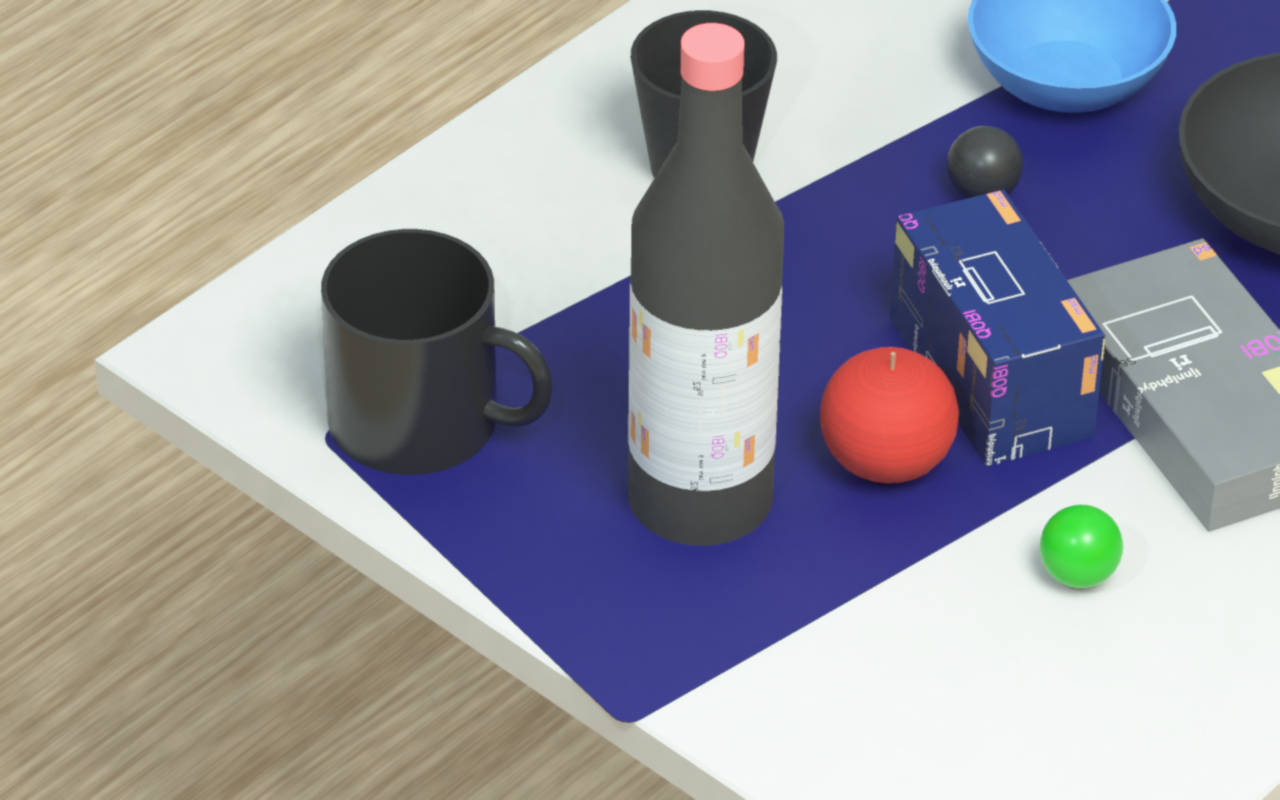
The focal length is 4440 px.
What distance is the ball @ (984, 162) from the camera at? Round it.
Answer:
8 feet
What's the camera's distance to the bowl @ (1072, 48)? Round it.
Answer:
9 feet
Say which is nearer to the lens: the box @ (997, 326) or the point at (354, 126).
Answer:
The box @ (997, 326)
